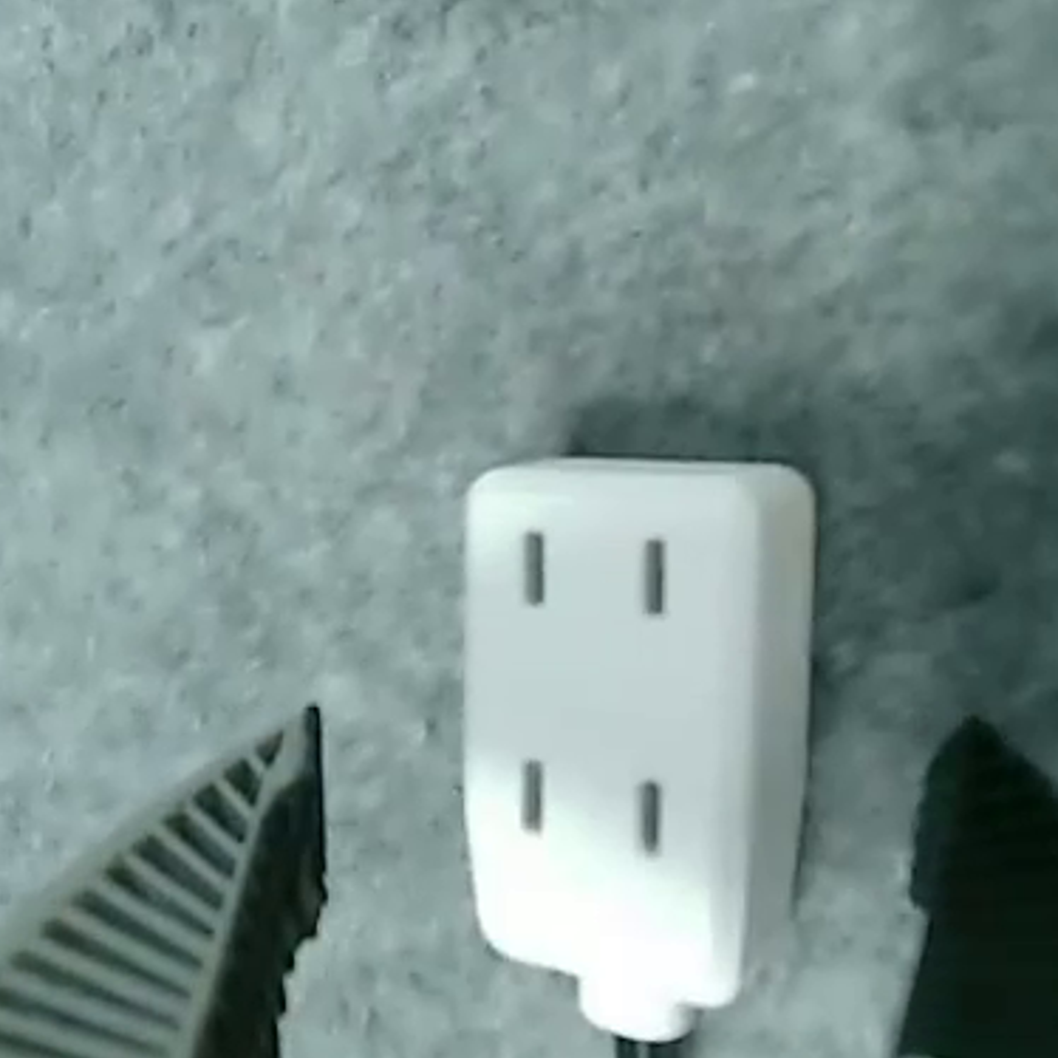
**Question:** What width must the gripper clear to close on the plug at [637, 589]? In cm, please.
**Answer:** 3.6 centimeters.

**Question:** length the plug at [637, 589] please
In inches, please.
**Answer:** 2.4 inches.

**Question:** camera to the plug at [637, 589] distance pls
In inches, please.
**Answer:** 5.0 inches.

